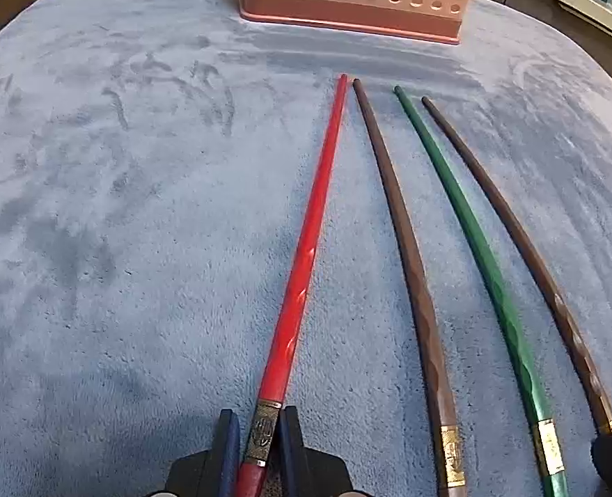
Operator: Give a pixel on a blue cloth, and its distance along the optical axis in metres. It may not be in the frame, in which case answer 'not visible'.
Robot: (12, 275), 0.134 meters
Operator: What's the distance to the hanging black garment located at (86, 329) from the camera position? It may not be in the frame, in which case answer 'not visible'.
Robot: not visible
